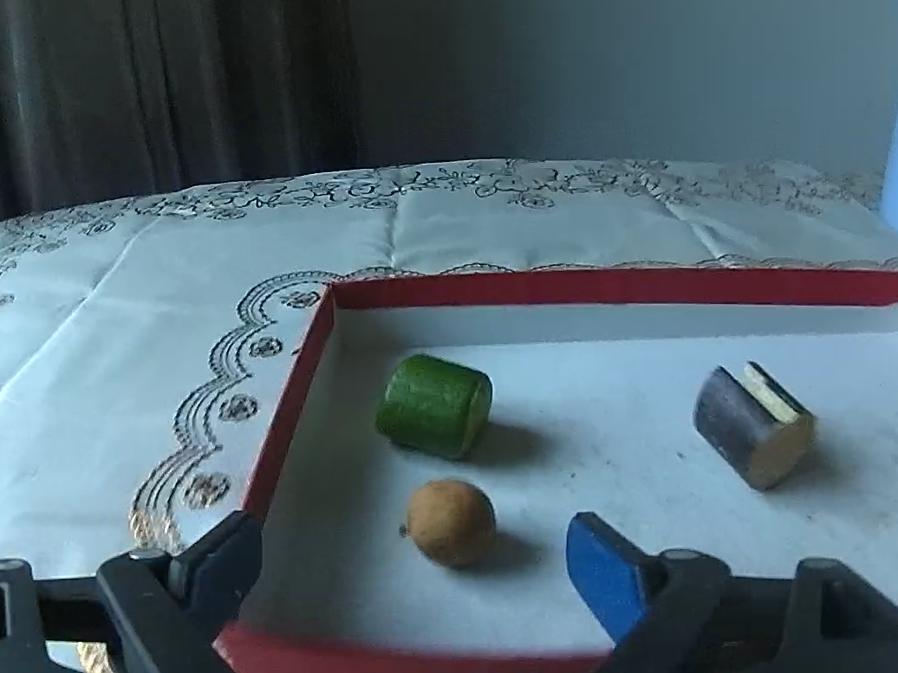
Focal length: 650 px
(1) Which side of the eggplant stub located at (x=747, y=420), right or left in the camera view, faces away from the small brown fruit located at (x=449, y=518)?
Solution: right
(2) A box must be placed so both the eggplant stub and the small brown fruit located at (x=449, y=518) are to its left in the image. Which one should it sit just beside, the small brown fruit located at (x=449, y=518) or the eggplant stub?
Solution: the eggplant stub
